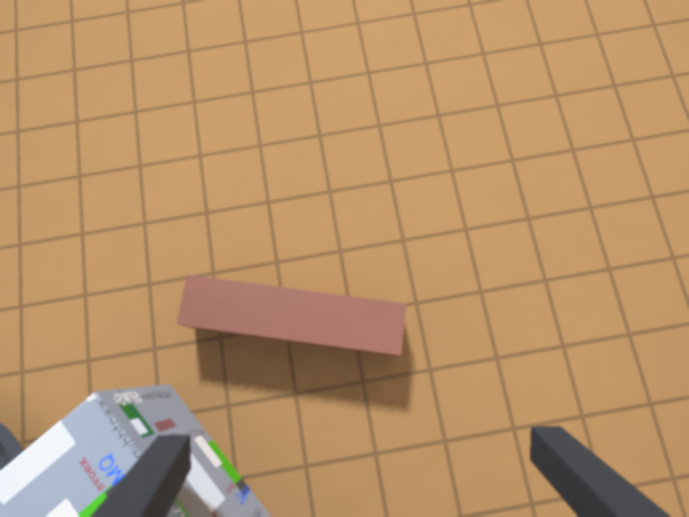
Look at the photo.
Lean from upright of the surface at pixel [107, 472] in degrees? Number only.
90
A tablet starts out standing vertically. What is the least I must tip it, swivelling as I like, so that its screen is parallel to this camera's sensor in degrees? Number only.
77
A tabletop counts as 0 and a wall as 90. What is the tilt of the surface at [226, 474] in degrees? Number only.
90
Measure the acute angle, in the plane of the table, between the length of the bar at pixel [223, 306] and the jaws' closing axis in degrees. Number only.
9
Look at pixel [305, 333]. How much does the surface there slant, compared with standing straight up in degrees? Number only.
90
